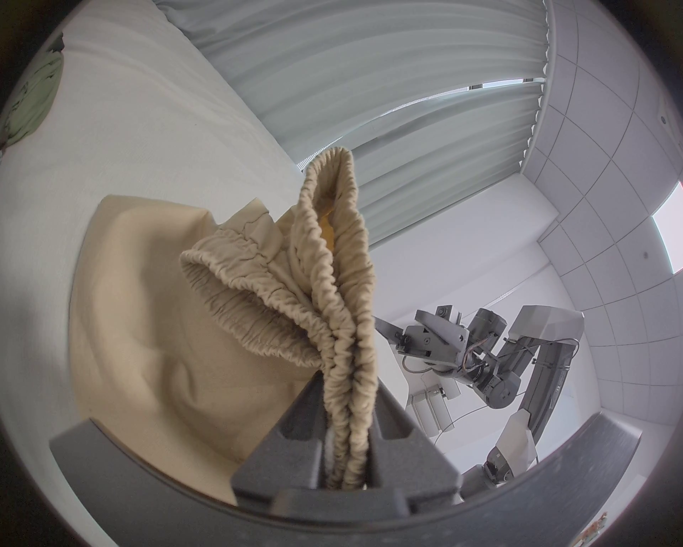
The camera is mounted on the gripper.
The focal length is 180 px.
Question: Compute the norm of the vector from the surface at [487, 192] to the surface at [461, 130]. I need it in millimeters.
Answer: Approximately 1174mm.

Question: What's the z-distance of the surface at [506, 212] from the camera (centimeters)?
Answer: Approximately 173.0cm.

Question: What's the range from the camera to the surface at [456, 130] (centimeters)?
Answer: Approximately 107.5cm.

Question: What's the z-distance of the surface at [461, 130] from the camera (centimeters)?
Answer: Approximately 108.5cm.

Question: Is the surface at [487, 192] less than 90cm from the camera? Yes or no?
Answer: No.

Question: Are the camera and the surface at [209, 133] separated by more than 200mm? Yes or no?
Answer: Yes.

